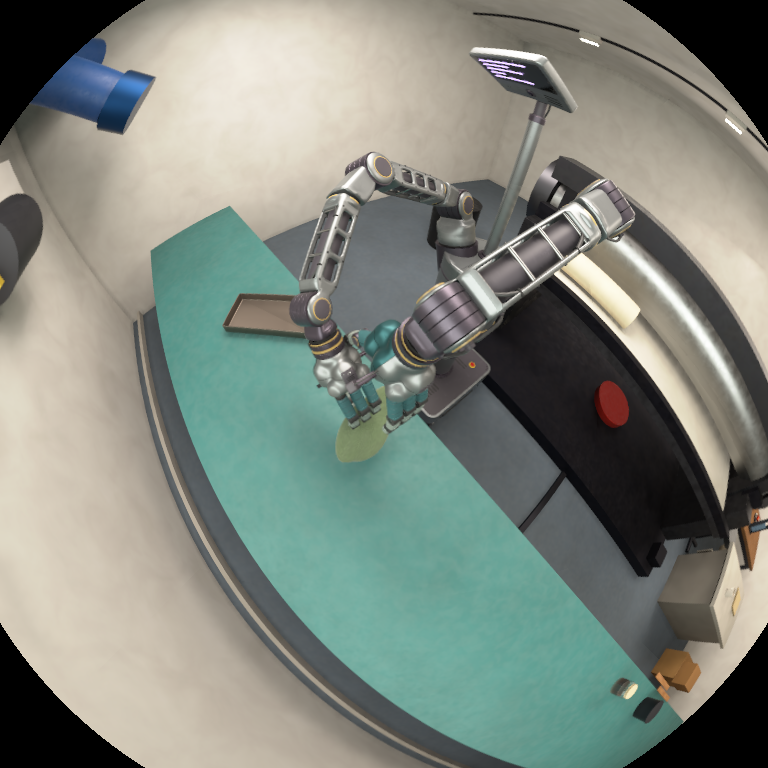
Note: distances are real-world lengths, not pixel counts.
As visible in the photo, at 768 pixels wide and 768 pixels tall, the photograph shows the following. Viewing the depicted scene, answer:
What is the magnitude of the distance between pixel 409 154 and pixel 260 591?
17.145ft

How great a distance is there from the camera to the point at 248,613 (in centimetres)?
122.7

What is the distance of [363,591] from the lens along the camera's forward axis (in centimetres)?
73.1

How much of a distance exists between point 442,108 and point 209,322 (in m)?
4.35

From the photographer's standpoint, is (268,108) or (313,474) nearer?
(313,474)

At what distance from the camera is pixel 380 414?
841 mm

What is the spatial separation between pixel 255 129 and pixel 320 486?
3.19 meters

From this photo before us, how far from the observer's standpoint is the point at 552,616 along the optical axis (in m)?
0.66

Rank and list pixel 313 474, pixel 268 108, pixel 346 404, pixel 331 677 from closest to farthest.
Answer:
1. pixel 346 404
2. pixel 313 474
3. pixel 331 677
4. pixel 268 108

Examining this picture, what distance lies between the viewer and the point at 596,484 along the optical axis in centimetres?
161.7

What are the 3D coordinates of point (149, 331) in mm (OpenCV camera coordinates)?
(-2603, -583, 2199)

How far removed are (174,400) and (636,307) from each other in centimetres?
347.6

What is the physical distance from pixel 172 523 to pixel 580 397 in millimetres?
3364

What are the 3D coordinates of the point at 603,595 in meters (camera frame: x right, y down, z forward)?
(1.889, 1.820, 1.277)

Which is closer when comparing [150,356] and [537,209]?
[537,209]

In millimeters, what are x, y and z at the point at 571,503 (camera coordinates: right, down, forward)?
(1508, 961, 1684)

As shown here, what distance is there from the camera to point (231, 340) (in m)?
1.14

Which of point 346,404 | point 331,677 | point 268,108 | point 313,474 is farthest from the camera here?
point 268,108

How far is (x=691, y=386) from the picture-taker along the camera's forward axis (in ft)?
3.59

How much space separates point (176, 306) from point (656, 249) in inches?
107.43

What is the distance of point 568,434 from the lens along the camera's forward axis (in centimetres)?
180.4

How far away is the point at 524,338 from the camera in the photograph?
2197mm

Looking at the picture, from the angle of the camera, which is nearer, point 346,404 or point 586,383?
point 346,404
